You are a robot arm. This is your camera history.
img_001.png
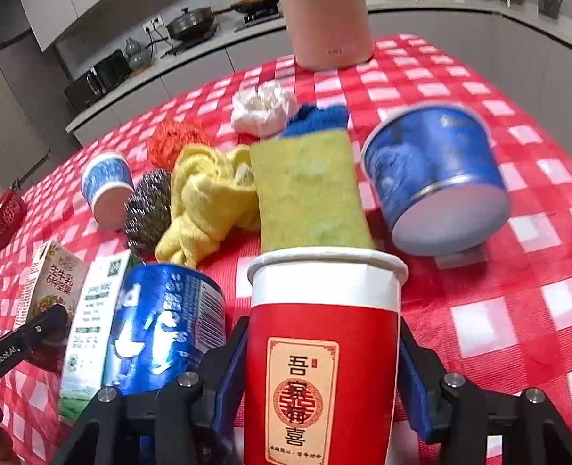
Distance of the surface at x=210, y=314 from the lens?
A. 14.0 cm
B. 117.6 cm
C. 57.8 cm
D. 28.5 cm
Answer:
A
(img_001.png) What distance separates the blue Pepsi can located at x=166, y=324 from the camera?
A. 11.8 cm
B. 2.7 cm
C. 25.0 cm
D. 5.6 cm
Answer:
A
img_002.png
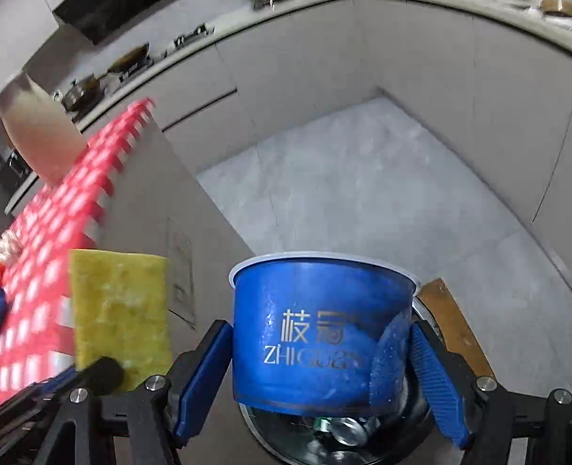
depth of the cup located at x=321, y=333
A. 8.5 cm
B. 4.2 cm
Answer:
A
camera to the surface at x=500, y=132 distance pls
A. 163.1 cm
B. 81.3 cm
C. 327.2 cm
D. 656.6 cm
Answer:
B
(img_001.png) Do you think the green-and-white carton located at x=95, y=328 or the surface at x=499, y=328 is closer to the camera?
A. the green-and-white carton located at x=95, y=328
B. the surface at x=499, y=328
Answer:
B
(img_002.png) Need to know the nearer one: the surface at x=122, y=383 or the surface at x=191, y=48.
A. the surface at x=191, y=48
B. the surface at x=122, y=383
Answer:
B
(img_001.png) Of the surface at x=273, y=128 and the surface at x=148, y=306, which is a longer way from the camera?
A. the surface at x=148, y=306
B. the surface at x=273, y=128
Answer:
B
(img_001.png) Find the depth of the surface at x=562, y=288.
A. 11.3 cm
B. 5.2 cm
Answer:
A
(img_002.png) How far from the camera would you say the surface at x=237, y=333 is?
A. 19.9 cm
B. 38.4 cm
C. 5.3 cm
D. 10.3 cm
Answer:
D
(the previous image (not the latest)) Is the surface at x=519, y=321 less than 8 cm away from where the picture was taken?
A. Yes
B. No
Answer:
B
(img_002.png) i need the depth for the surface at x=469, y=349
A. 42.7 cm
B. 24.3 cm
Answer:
A
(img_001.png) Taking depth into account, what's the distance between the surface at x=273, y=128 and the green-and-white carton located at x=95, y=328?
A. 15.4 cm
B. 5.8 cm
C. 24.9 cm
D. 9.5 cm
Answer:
C
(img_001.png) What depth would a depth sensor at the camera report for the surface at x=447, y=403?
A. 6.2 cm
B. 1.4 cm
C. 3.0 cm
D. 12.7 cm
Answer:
A
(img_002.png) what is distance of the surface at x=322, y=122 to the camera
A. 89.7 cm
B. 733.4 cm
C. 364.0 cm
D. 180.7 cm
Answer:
D
